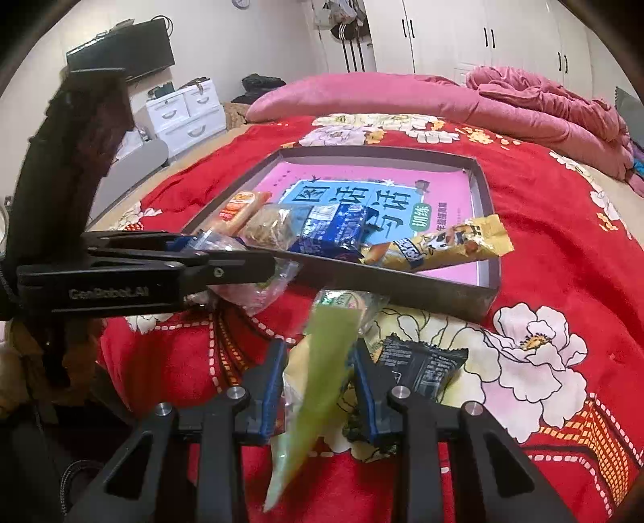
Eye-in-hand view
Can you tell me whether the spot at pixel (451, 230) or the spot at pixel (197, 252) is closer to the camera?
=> The spot at pixel (197, 252)
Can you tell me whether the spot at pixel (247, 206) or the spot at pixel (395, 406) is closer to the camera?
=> The spot at pixel (395, 406)
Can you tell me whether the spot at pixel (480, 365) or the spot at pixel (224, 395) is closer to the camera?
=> The spot at pixel (224, 395)
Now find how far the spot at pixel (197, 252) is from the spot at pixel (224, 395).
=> Approx. 7.1cm
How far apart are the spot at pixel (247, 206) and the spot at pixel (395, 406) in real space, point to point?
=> Approx. 25.0cm
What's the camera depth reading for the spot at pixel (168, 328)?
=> Approx. 18.7cm
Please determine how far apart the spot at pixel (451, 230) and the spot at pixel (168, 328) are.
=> Approx. 23.4cm
